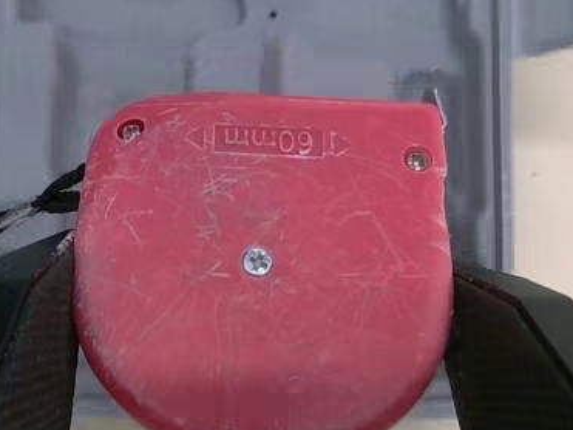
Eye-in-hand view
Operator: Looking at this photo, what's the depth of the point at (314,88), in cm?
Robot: The camera sees the point at (314,88) at a depth of 14.2 centimeters.
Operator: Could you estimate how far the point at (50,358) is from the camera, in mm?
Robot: Seen from the camera, the point at (50,358) lies at a depth of 77 millimeters.
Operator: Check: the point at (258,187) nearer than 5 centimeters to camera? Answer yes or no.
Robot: no
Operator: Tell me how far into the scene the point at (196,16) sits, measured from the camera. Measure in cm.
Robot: The camera sees the point at (196,16) at a depth of 14.2 centimeters.
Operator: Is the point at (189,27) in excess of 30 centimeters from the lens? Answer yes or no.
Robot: no
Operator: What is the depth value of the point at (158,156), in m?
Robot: The point at (158,156) appears at a camera distance of 0.091 meters.
